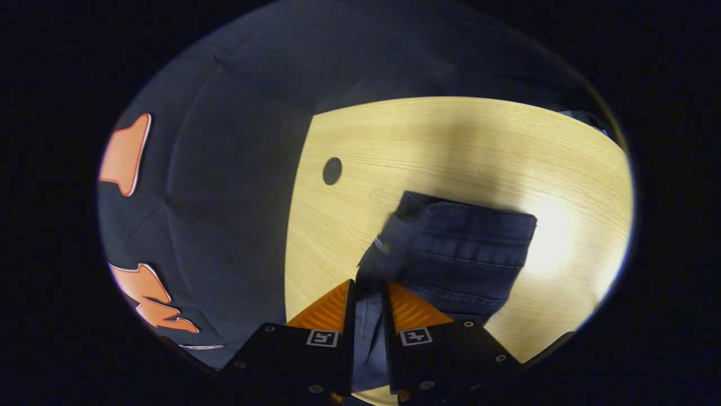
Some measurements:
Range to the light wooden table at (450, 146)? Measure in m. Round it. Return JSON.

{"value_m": 0.18}

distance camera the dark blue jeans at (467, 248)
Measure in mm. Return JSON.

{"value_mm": 153}

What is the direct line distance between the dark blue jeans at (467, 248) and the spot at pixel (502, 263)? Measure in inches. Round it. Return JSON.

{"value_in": 2}

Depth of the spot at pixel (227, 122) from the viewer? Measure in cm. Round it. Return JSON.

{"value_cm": 23}

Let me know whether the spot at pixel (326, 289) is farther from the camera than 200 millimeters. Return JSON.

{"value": true}

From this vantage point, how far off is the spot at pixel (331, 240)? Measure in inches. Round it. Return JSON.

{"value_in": 12}

